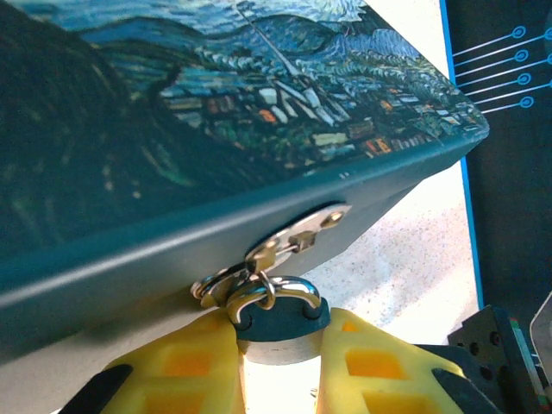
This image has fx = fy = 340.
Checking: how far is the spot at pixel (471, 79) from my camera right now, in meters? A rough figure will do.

0.58

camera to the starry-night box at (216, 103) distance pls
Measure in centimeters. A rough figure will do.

7

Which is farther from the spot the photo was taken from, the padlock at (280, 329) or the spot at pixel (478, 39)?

spot at pixel (478, 39)

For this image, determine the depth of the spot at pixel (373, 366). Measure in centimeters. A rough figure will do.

6

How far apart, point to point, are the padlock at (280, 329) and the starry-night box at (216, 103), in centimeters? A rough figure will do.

5

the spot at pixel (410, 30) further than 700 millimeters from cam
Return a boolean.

False

